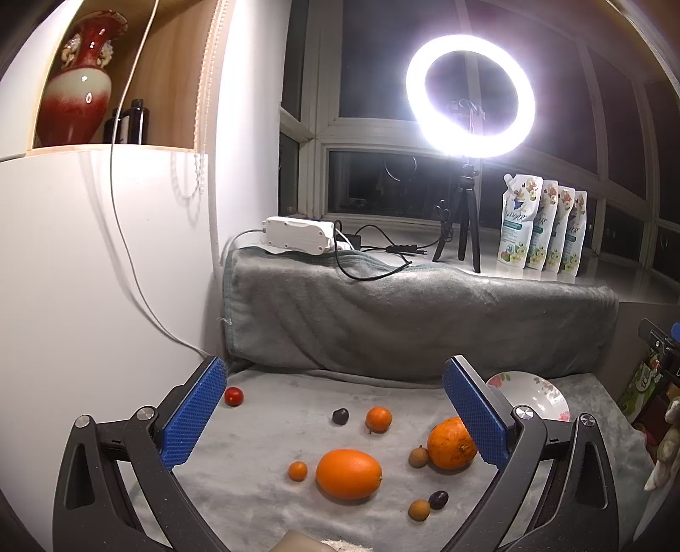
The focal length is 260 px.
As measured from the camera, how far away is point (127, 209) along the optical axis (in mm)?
222

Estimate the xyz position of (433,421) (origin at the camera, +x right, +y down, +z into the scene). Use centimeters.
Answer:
(15.1, 21.4, 34.2)

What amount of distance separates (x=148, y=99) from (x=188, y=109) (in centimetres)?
12.9

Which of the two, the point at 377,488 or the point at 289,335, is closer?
the point at 377,488

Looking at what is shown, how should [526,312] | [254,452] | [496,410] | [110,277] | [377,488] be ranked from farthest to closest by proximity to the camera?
[526,312], [254,452], [377,488], [110,277], [496,410]

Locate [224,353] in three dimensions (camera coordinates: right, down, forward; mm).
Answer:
(-215, 137, 461)

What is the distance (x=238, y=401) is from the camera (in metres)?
0.36

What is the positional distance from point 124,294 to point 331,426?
32.9cm

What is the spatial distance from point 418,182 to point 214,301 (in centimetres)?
99.9

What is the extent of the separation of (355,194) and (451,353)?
913mm

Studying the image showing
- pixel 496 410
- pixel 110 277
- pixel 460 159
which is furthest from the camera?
pixel 460 159

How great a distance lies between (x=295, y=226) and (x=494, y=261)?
0.47 meters

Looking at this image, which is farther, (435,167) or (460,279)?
(435,167)

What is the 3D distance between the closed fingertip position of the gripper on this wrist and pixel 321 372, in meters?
0.35

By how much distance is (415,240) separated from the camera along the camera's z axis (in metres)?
0.90

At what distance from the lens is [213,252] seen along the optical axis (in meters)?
0.42

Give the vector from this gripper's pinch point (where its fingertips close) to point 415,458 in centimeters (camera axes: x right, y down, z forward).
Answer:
(10.2, 19.0, 13.5)

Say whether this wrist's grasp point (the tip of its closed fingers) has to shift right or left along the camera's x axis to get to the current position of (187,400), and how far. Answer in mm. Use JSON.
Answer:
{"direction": "left", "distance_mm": 52}

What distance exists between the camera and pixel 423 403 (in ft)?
1.25

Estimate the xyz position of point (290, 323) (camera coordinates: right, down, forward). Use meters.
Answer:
(-0.075, 0.070, 0.434)

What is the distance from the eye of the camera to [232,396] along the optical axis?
0.36 meters

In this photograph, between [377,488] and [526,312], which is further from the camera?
[526,312]

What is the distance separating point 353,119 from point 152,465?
46.35 inches

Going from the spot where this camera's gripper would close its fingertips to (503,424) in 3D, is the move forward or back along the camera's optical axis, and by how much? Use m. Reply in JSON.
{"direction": "back", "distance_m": 0.070}

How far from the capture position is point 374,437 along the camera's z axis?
322 mm

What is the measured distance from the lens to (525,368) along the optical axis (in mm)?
393

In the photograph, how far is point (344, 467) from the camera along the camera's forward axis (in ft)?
0.75
